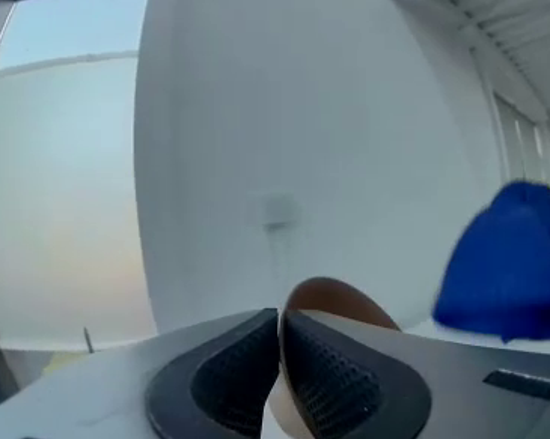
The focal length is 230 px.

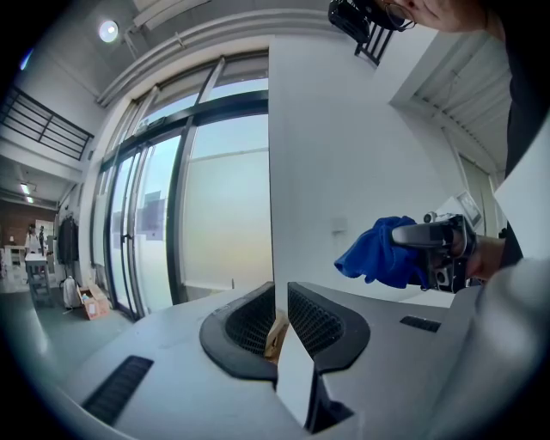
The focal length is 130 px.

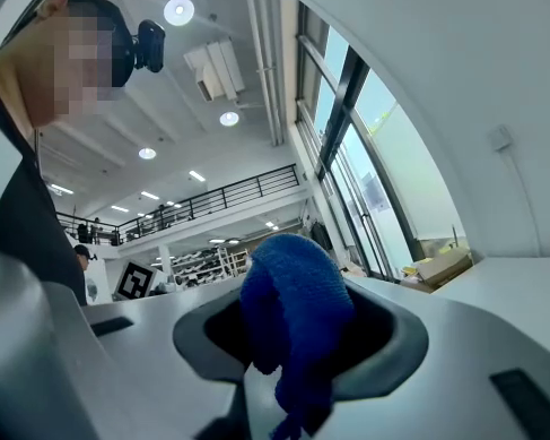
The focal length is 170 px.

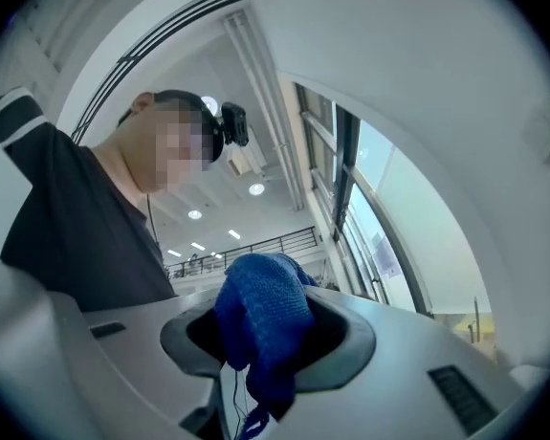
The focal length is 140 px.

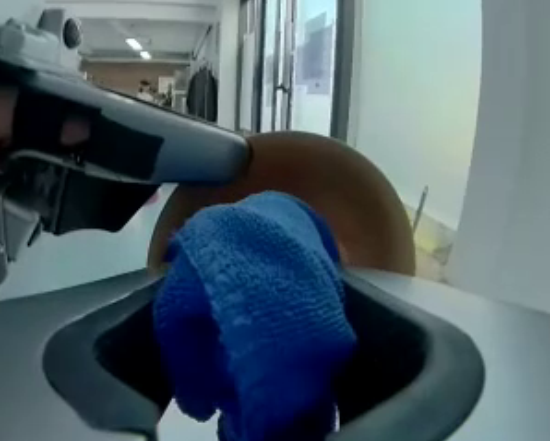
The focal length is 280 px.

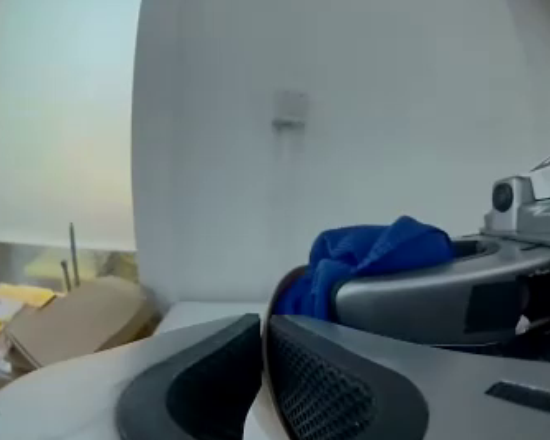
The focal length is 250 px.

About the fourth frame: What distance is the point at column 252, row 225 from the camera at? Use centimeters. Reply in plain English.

I'd say 607.1 centimetres.

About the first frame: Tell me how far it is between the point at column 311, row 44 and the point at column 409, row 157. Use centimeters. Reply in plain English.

Approximately 59.6 centimetres.

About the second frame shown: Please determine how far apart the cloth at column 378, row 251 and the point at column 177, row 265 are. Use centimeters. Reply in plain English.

Around 138.9 centimetres.

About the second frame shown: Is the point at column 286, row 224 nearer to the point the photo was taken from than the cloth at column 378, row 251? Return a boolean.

False

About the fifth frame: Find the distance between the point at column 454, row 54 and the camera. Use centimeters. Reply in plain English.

Approximately 72.9 centimetres.

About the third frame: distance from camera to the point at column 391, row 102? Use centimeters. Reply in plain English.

Approximately 106.8 centimetres.

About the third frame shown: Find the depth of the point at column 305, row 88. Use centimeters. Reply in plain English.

Around 323.2 centimetres.

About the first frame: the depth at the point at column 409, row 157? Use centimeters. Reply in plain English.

85.0 centimetres.

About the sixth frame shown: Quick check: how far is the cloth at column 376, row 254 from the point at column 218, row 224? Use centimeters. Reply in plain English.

52.8 centimetres

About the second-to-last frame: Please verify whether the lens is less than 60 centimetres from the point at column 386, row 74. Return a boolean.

False

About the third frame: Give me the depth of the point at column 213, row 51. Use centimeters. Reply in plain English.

Its depth is about 248.6 centimetres.

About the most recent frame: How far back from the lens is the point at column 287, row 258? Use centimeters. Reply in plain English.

Around 66.8 centimetres.

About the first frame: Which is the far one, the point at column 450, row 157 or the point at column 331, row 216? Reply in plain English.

The point at column 450, row 157 lies farther out.

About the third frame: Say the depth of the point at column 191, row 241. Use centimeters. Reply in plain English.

It's roughly 639.0 centimetres from the lens.

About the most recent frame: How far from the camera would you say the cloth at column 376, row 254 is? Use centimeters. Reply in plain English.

Close to 11.1 centimetres.

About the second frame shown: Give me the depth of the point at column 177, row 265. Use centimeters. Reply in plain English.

Looks like 97.1 centimetres.

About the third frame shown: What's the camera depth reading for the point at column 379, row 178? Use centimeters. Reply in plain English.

It's 160.0 centimetres away.

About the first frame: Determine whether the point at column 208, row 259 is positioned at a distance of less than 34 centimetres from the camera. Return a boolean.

False

